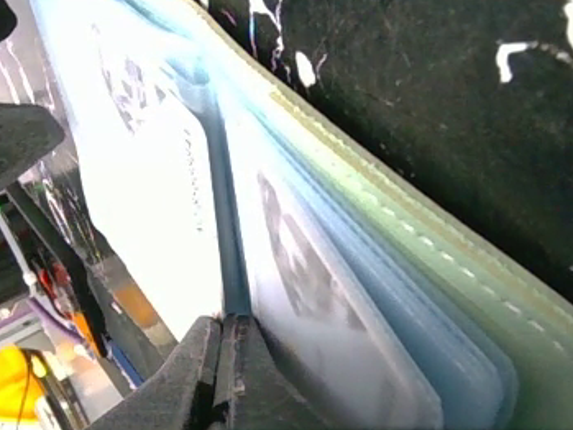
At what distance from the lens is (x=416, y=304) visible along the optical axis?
0.274 ft

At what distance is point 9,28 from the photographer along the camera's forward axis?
203 millimetres

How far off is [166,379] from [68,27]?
0.090 meters

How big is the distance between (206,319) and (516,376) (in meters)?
0.070

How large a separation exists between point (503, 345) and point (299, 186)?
0.110 ft

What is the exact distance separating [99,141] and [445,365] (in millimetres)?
115

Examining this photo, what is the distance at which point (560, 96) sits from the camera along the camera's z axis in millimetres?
63

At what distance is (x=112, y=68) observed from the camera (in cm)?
14.1

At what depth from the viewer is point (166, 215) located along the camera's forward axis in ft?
0.497

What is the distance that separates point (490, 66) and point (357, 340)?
1.68 inches

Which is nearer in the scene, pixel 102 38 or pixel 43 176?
pixel 102 38

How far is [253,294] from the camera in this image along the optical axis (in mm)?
127

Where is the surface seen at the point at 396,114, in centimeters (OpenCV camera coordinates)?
(1.3, -1.2, 8.4)

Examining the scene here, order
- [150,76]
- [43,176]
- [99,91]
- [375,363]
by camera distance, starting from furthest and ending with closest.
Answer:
[43,176] → [99,91] → [150,76] → [375,363]

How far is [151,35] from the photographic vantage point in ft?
0.385

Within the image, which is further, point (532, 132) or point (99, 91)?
point (99, 91)

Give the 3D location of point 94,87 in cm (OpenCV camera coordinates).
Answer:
(-4.3, -2.8, 15.7)

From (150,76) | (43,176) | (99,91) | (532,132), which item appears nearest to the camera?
(532,132)

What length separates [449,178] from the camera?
0.265ft

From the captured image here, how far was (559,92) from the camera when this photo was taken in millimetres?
63

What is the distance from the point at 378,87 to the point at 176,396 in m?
0.048

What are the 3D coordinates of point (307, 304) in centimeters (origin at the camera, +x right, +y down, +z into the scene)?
(0.3, 1.3, 10.5)

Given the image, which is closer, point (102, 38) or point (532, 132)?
point (532, 132)
